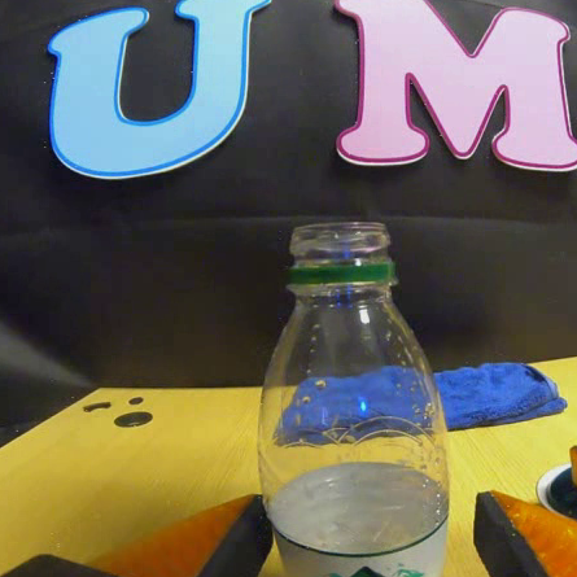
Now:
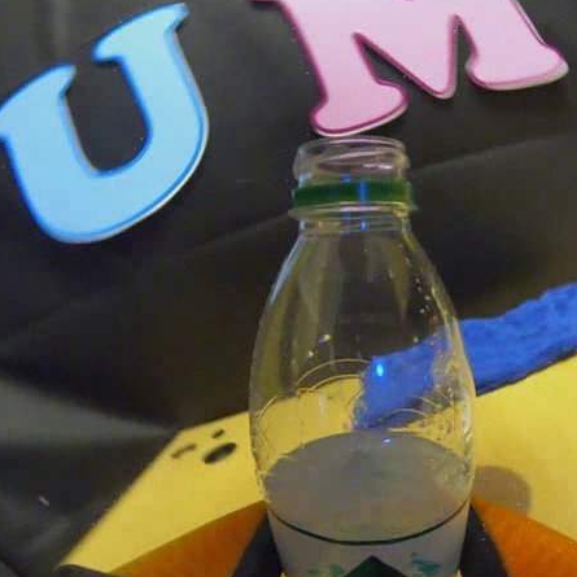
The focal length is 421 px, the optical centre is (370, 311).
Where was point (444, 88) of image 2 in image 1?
[465, 150]
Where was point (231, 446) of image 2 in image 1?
[147, 416]
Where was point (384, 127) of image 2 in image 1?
[398, 168]
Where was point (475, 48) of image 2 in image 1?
[508, 122]
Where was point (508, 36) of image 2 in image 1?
[543, 120]
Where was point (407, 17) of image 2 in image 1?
[462, 73]
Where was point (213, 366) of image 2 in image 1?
[155, 336]
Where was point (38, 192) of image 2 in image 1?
[63, 115]
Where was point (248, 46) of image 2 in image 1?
[312, 50]
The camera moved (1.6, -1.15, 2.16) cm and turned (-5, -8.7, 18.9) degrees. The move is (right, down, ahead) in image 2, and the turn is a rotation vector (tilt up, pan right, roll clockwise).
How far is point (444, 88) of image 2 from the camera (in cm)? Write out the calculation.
In image 1: (465, 150)
Lens distortion: too large to triangulate
Depth by eye ≈ 43.4 cm
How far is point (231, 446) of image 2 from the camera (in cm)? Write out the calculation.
In image 1: (147, 416)
Lens distortion: too large to triangulate
Depth by eye ≈ 48.7 cm
